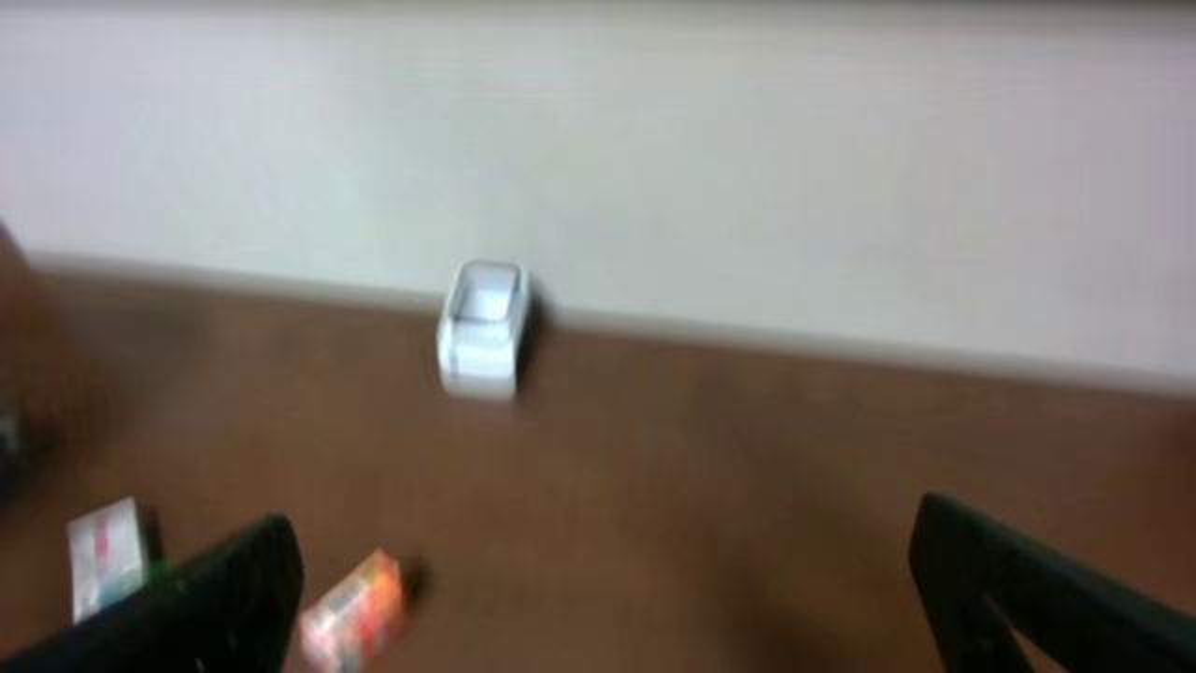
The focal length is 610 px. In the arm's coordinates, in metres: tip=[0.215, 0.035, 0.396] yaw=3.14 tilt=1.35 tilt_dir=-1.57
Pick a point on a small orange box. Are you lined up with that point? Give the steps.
Small orange box: pixel (355, 619)
Spot straight below the gripper: below the picture
Gap right in the picture ≈ -0.182 m
Gap up in the picture ≈ 0.169 m
Picture right, in the arm's axes = (cos(yaw), sin(yaw)) = (cos(3.14), sin(3.14)) = (-1.000, 0.002)
Picture up, in the arm's axes = (-sin(yaw), cos(yaw)) = (-0.002, -1.000)
Move = gap right × picture right + gap up × picture up = -0.182 × (-1.000, 0.002) + 0.169 × (-0.002, -1.000) = (0.182, -0.169) m
Target = tip + move = (0.215, 0.035) + (0.182, -0.169) = (0.397, -0.134) m
Distance to move = √(0.182² + (-0.169)²) = 0.248 m
Lined up (within 0.02 m)? 0.248 ≥ 0.02, so no
